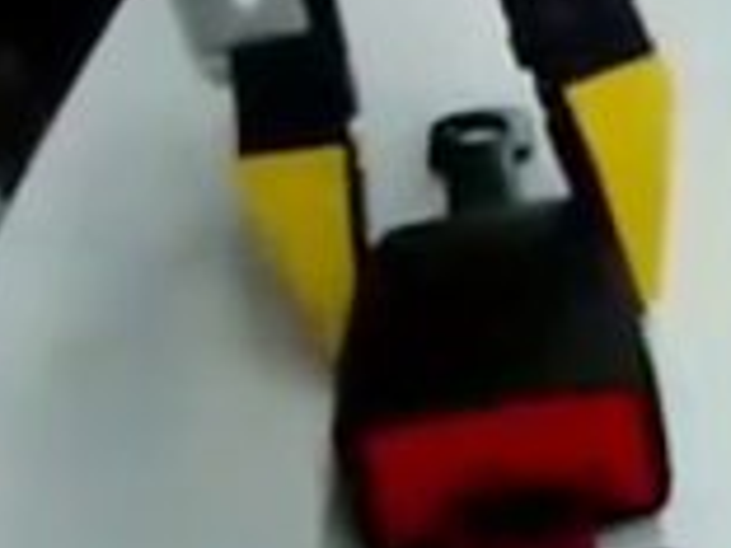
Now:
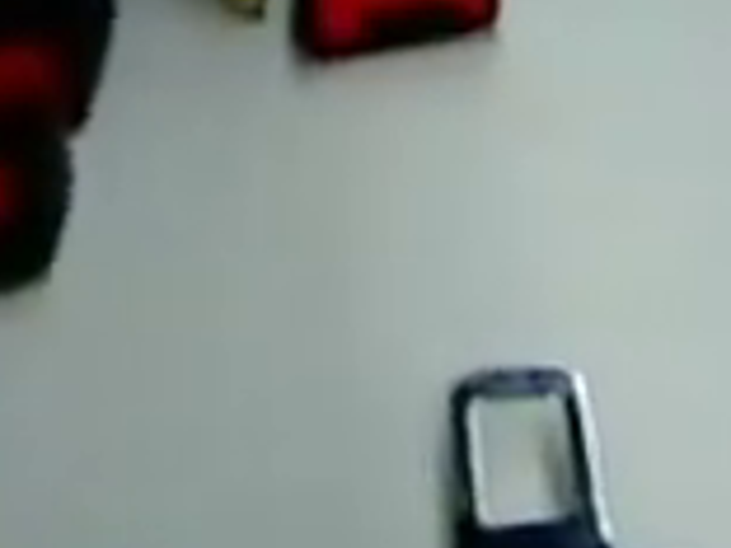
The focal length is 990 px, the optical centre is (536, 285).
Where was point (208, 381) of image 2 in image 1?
out of view
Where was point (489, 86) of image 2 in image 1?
out of view
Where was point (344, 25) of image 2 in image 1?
out of view
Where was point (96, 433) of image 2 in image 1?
out of view
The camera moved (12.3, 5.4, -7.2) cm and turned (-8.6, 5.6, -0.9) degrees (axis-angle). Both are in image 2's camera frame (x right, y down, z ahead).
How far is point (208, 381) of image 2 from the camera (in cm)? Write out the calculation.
Same point in image 1: out of view, so can't triangulate
Estimated depth ≈ 17.8 cm
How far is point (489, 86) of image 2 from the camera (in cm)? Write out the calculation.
Same point in image 1: out of view, so can't triangulate
Estimated depth ≈ 23.6 cm
